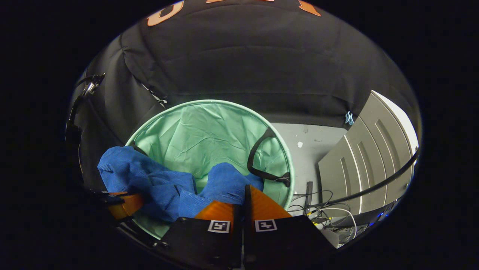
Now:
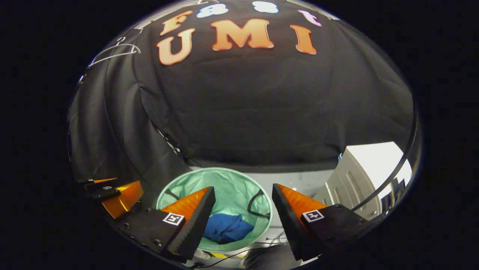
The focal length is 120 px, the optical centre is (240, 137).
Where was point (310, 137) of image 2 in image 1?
[317, 86]
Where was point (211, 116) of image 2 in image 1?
[200, 57]
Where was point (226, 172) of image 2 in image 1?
[214, 105]
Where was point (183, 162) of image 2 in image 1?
hidden
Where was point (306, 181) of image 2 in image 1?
[313, 136]
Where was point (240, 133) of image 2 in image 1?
[236, 73]
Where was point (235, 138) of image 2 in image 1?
[230, 80]
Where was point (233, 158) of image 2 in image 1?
hidden
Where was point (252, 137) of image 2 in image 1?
[251, 78]
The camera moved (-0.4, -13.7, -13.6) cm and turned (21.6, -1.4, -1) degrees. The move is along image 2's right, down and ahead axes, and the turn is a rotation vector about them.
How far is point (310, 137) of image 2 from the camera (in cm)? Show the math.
Same point in image 1: (317, 86)
Lens distortion: too large to triangulate
Depth ≈ 86.8 cm
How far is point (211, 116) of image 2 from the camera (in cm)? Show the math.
Same point in image 1: (200, 57)
Lens distortion: too large to triangulate
Depth ≈ 81.3 cm
